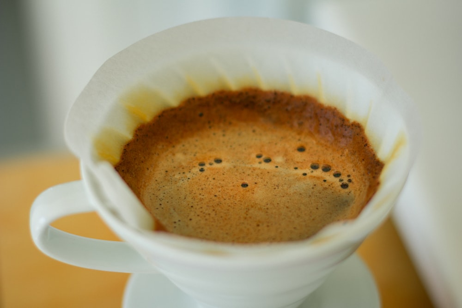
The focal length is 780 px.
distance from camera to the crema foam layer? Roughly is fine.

It's roughly 281 mm from the lens.

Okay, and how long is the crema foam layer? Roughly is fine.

94 mm, roughly.

